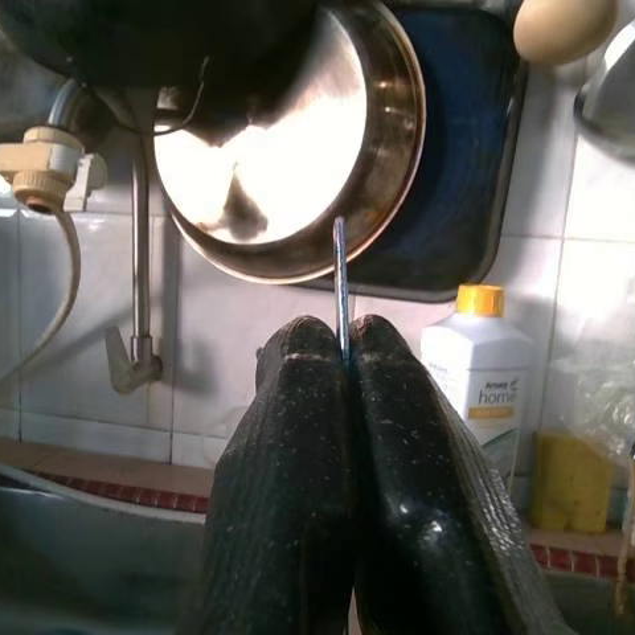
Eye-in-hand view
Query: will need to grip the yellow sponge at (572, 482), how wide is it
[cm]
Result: 6.7 cm
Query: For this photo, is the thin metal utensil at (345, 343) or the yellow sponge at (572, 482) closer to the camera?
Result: the thin metal utensil
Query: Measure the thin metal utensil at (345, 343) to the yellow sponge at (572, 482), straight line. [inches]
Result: 19.6 in
